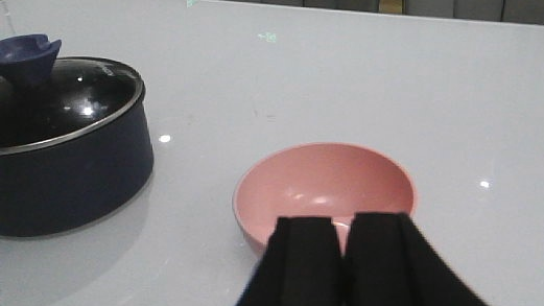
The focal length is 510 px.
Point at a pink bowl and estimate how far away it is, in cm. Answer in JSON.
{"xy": [332, 180], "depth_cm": 43.6}
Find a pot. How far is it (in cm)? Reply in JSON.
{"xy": [75, 141], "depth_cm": 39.9}
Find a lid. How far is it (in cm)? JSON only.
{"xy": [87, 93], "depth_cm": 45.3}
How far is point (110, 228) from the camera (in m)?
0.437
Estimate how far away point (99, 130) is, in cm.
40.9
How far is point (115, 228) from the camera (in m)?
0.437
